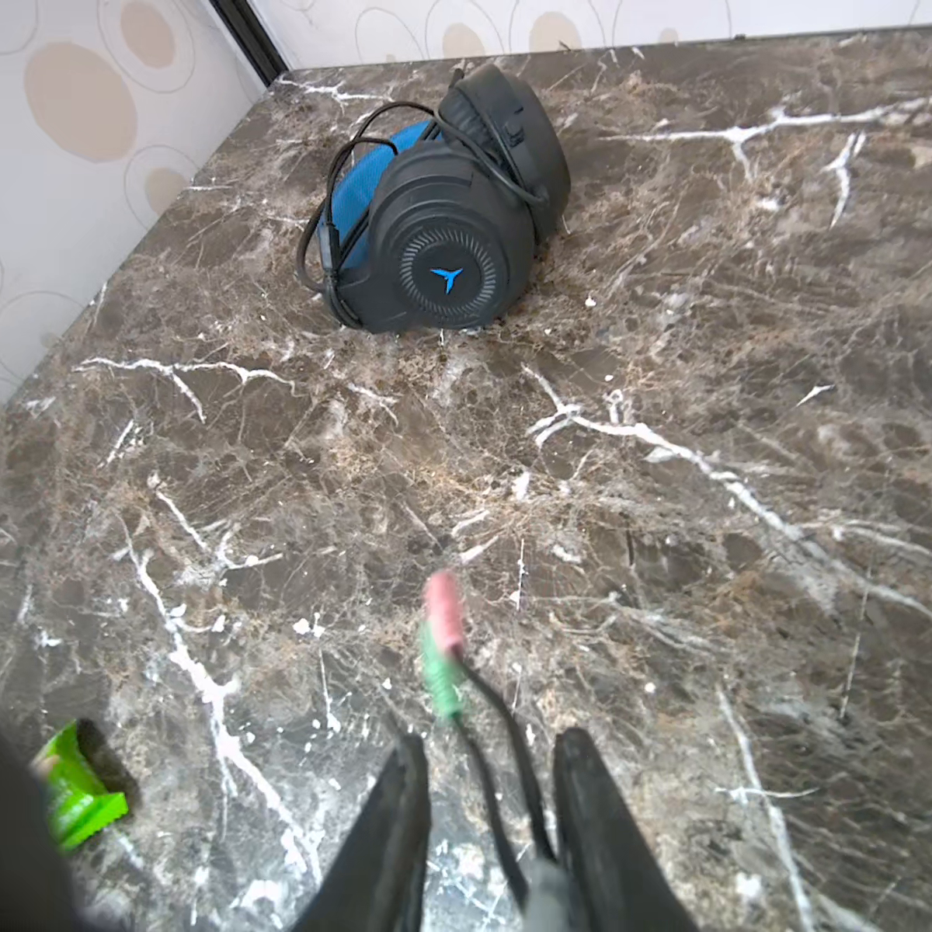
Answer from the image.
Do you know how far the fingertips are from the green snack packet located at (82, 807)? Roughly 0.308 metres.
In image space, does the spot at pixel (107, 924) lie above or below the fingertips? In the shot, the spot at pixel (107, 924) is below the fingertips.
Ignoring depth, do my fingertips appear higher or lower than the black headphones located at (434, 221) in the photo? The fingertips are lower in the photo.
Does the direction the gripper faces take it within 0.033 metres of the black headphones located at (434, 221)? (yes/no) no
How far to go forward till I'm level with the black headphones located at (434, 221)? 0.243 metres along the approach axis.
